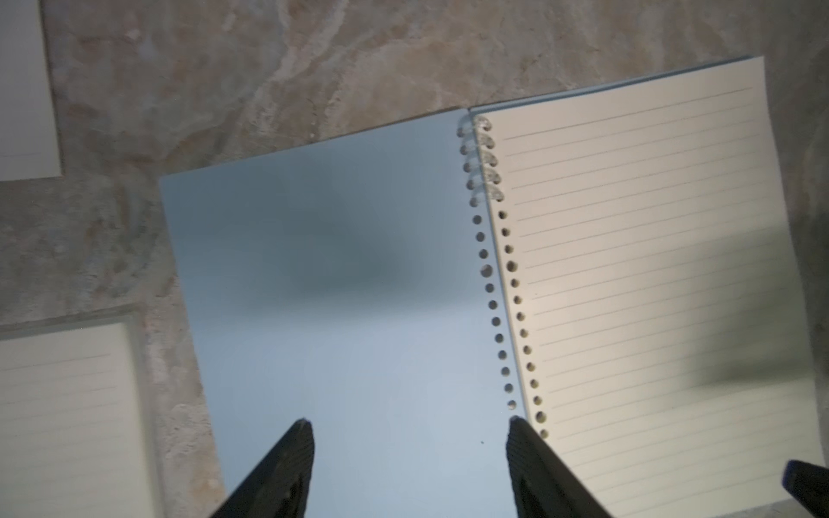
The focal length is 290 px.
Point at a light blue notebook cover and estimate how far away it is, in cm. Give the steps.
Pixel: (329, 261)
Edge pixels: (200, 368), (502, 309)
Span in the image = sqrt((502 - 200)^2 + (368 - 309)^2) = 308 px
Actual span: about 18.2 cm
Distance = focal length * actual span / span in the image = 290 * 18.2 / 308 = 17.1 cm
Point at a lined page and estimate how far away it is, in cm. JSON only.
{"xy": [649, 266], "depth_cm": 17.5}
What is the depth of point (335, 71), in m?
0.170
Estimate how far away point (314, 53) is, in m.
0.169
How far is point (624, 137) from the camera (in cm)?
17.4
